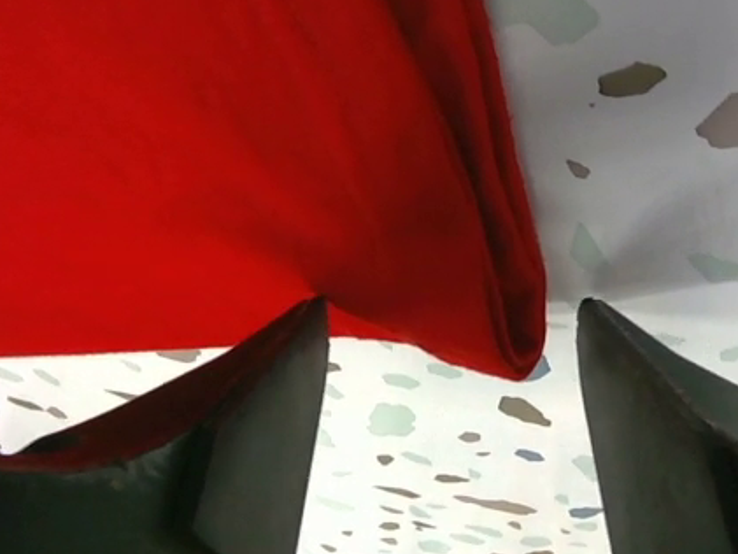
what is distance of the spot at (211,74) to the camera Approx. 11.9cm.
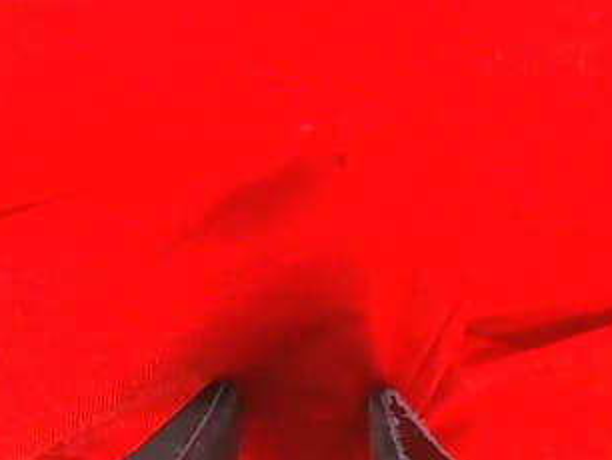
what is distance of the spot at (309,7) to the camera Approx. 13.1cm.
